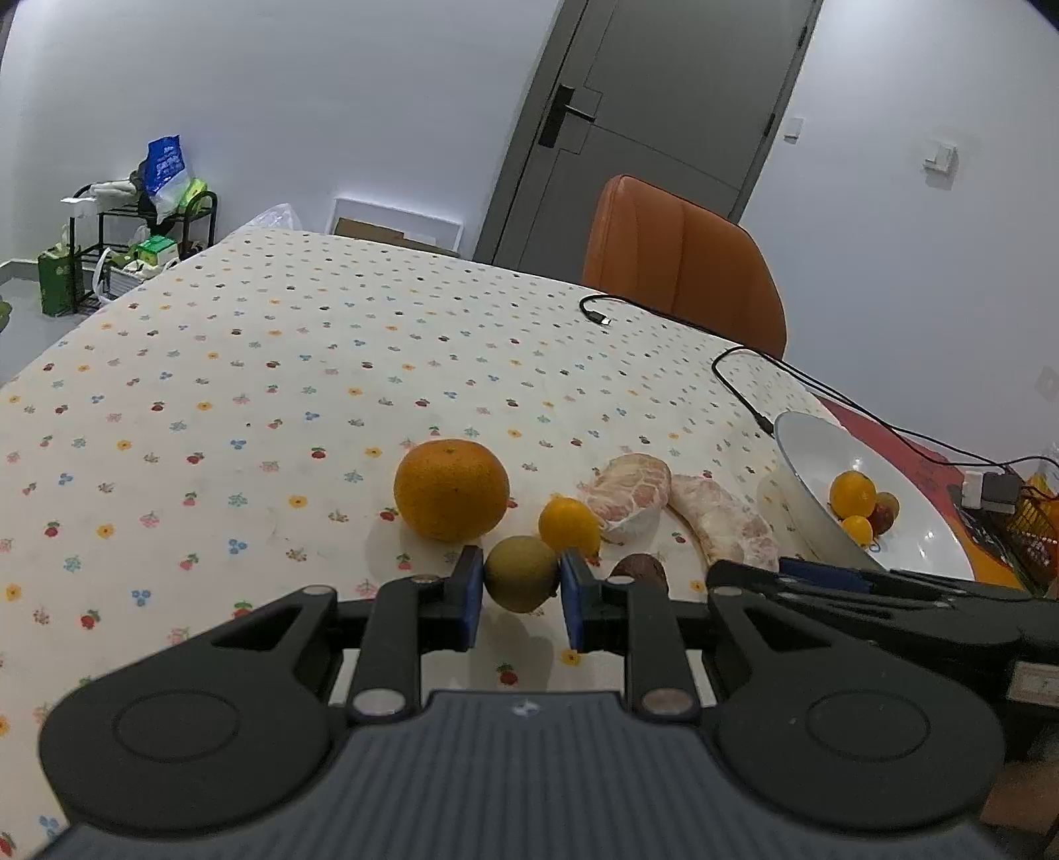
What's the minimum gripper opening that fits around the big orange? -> 4.4 centimetres
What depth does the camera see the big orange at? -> 17.4 centimetres
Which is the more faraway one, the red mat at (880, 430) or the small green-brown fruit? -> The red mat
